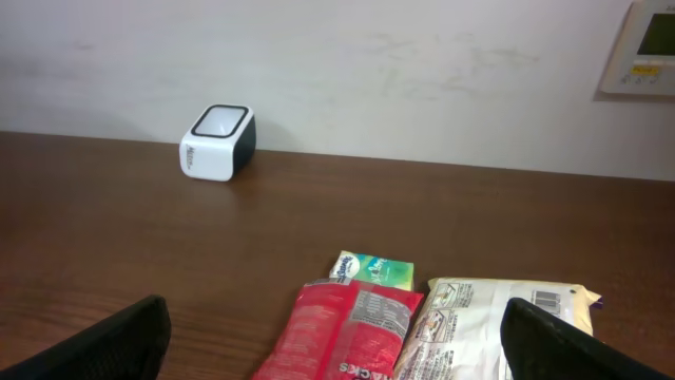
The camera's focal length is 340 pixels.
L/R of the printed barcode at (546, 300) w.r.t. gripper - Right
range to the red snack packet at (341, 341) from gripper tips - 16.0 cm
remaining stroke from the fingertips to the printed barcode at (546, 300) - 12.3 cm
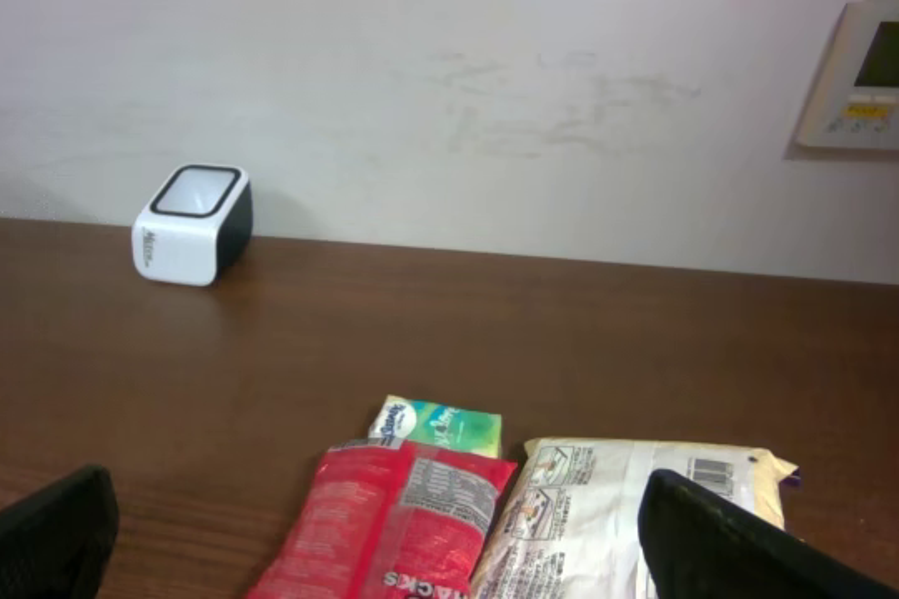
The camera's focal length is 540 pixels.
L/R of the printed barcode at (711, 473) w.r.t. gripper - Right
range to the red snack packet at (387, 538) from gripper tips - 16.0 cm
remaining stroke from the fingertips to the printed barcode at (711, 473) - 12.3 cm
